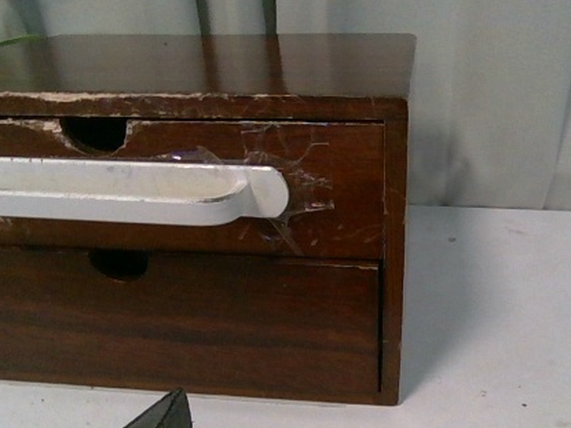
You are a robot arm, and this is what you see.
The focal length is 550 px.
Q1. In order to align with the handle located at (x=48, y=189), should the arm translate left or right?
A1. Left!

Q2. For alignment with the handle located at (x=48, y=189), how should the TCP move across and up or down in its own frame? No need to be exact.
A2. Move the gripper 0.18 m left and 0.04 m down.

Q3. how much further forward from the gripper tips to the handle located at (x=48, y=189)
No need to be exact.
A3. The handle located at (x=48, y=189): 0.21 m.

